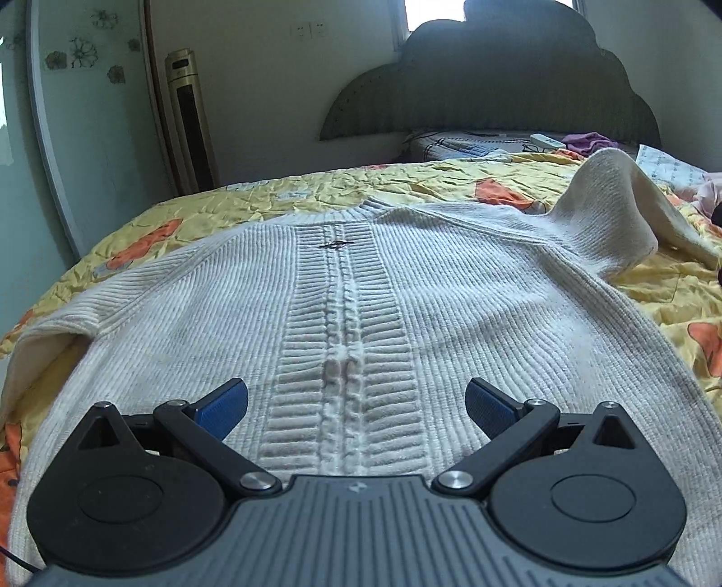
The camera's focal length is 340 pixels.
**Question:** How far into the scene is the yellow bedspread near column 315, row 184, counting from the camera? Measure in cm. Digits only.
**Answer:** 63.6

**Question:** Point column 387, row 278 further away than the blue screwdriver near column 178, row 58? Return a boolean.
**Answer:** no blue screwdriver in this image

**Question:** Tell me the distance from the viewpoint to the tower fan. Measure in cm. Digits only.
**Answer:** 109.7

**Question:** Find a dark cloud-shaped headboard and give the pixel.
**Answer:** column 495, row 81

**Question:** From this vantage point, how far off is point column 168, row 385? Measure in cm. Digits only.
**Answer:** 20.6

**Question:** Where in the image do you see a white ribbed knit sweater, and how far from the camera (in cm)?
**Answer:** column 353, row 298, 27.1 cm

